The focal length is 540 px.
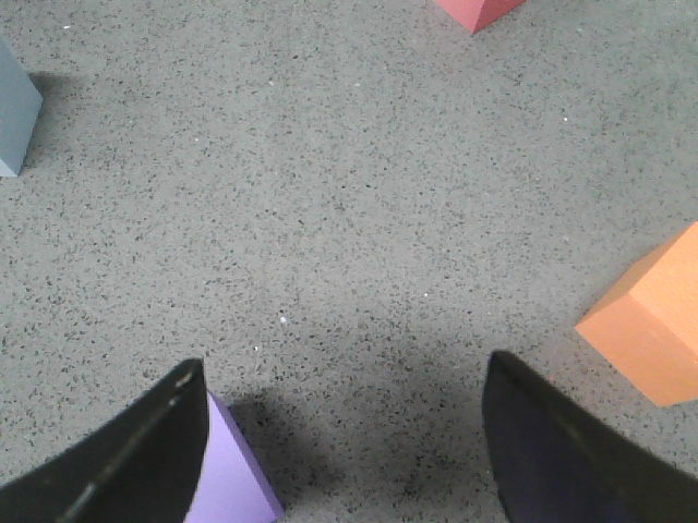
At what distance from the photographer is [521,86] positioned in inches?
15.11

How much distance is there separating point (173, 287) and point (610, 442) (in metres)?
0.266

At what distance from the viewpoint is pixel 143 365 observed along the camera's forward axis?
0.945 feet

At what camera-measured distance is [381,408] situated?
28.7 centimetres

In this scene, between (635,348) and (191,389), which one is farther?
(635,348)

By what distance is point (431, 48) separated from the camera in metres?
0.393

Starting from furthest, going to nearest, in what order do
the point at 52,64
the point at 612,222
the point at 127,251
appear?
the point at 52,64
the point at 612,222
the point at 127,251

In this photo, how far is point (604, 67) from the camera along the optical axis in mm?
396

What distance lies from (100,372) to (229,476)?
4.44 inches

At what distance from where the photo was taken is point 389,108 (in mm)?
368

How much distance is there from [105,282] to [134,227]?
37 millimetres

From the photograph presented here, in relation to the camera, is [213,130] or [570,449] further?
[213,130]

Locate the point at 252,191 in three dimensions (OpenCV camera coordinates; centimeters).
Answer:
(-5.8, -3.6, 33.6)

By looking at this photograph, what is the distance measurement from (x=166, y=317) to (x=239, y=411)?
0.067 m

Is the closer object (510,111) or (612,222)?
(612,222)

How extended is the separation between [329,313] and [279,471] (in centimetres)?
8.6

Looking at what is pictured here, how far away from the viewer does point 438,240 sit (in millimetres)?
330

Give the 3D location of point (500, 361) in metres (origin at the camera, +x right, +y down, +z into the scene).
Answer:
(0.031, 0.023, 0.109)

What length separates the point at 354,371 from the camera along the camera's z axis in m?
0.294

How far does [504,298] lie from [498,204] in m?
0.063

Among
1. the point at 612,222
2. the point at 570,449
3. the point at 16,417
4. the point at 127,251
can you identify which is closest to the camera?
the point at 570,449

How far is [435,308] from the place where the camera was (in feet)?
1.022

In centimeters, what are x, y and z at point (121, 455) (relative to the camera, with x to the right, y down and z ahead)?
(-3.2, 2.9, 7.7)
